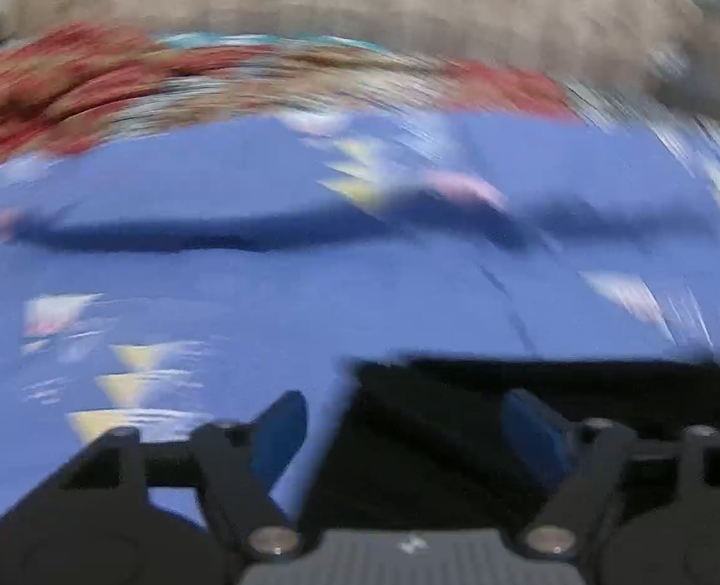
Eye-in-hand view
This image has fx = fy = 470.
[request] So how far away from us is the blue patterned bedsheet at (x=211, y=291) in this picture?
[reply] 40.9 centimetres, roughly.
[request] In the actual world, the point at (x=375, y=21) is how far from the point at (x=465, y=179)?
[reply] About 86.0 centimetres apart.
